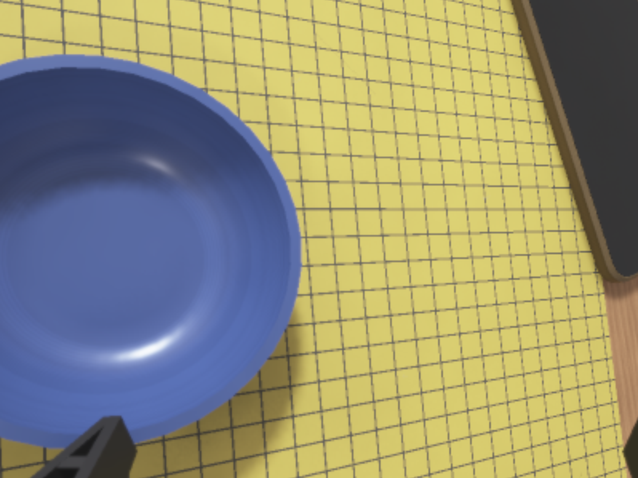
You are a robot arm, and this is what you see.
I need to know: is the phone at <603, 96> nearer the camera than the point at <239, 176> is? no
which of the point at <320, 127> and the bowl at <79, 250> does the camera see from farther away
Tell me briefly. The point at <320, 127>.
What's the distance to the point at <152, 304> from the camera position? Tell me briefly. 14.6cm or so.
Along the optical axis, what's the offset from the point at <205, 219> to the point at <344, 63>? Tell me briefly. The point at <344, 63> is 3.0cm farther back.
